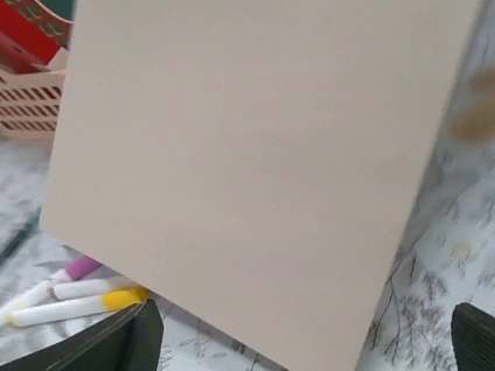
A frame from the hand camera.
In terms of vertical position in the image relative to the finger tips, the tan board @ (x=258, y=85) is further up.
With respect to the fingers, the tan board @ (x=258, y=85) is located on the left.
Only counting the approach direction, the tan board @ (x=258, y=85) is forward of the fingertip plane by 13 centimetres.
